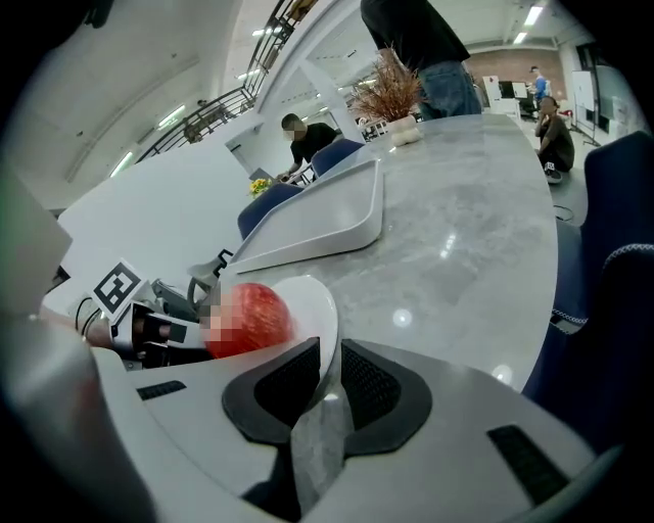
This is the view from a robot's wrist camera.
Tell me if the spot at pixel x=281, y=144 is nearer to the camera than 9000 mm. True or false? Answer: true
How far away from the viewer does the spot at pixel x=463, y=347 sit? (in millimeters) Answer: It's about 74 mm away.
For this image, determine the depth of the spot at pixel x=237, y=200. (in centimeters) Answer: 249.5 cm.
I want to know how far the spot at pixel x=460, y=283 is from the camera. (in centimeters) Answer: About 9.9 cm.
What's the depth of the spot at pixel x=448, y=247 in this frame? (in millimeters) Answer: Around 124 mm.
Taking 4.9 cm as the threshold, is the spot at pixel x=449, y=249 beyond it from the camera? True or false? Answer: true
